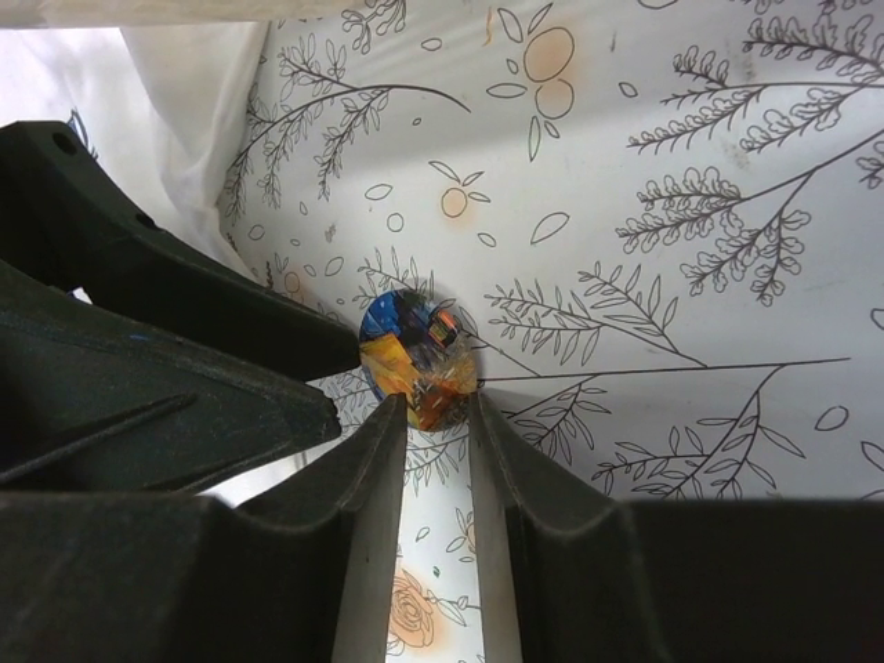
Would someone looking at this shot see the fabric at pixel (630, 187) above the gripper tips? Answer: Yes.
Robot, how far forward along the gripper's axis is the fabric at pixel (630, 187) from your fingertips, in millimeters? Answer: 19 mm in the pointing direction.
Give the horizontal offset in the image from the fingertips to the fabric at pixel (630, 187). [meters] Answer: Maybe 0.042 m right.
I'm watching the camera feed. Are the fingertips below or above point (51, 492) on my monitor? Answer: In the photo, the fingertips are above point (51, 492).
